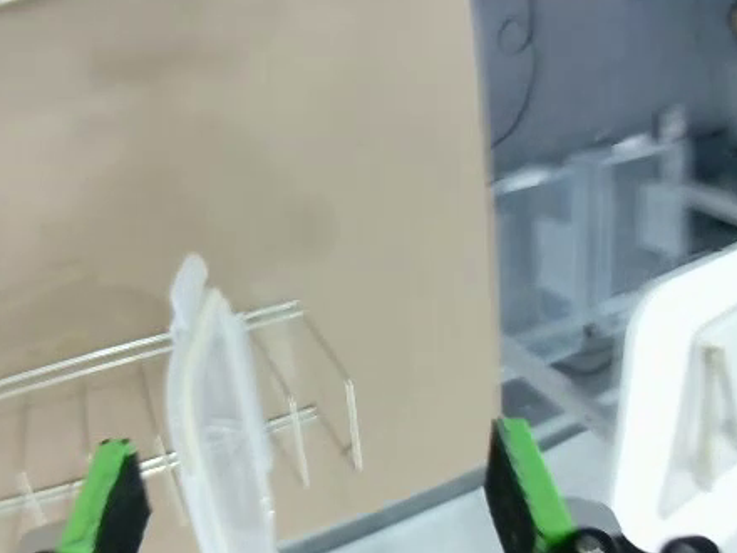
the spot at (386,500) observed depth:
46.5 cm
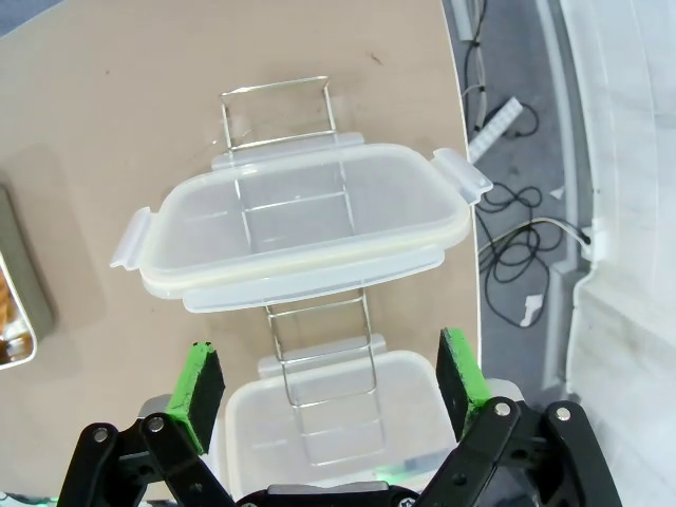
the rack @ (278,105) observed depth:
30.3 cm
